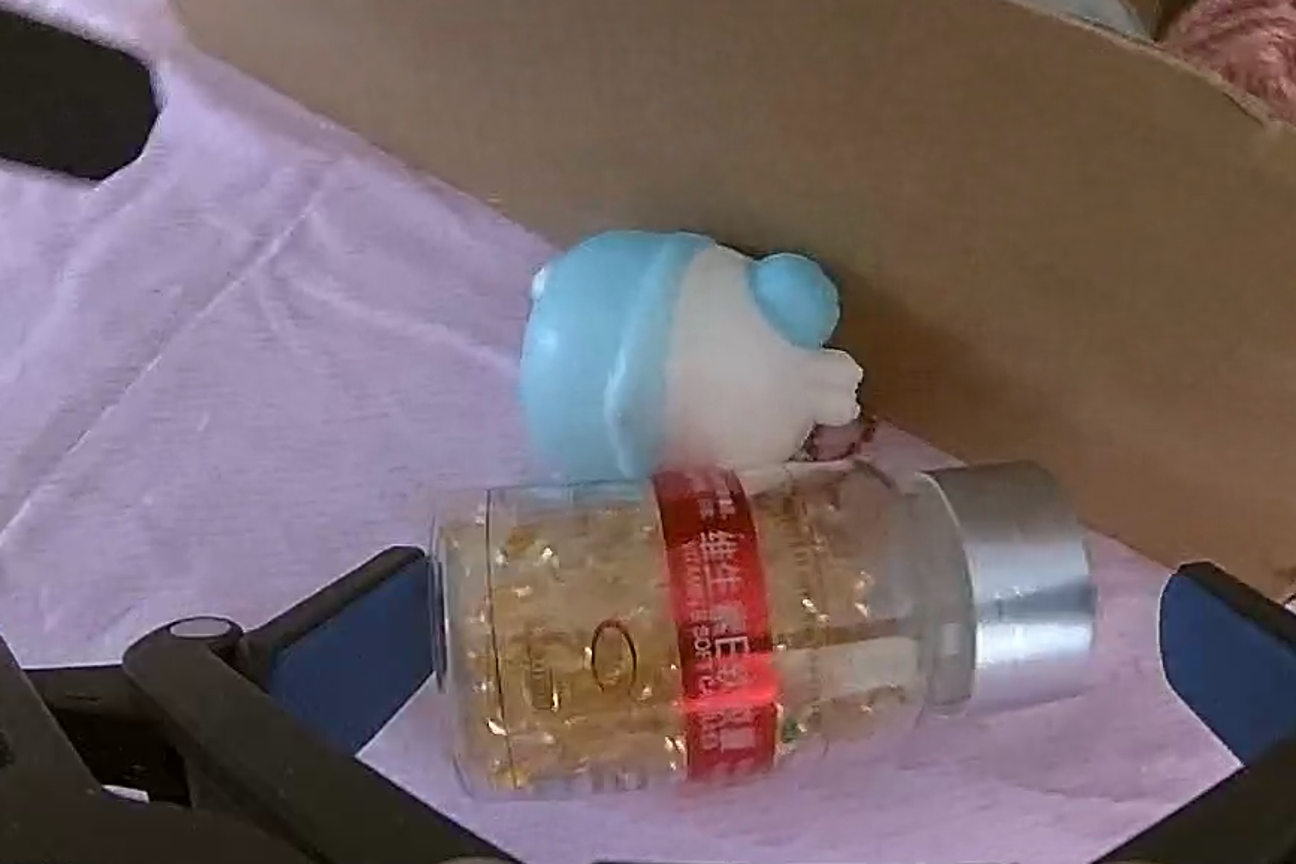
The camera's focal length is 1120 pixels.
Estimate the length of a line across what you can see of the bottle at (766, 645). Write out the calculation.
Real span ~ 4.1 cm
Edge pixels: (753, 472), (776, 767)
Apparent span = sqrt((776 - 753)**2 + (767 - 472)**2) = 296 px
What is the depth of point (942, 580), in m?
0.15
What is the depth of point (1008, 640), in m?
0.14
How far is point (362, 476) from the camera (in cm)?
18.4
